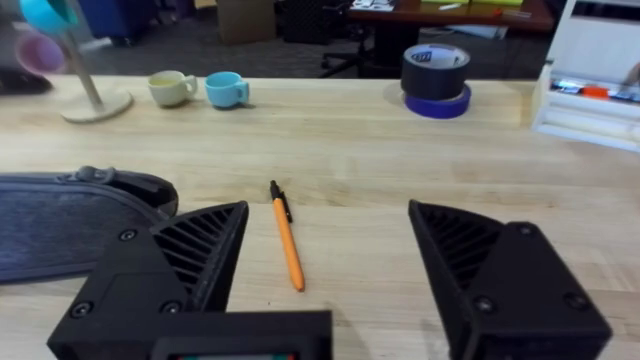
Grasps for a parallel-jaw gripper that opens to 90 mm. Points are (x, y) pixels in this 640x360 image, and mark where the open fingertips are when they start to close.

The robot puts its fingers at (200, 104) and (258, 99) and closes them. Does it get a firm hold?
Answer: Yes

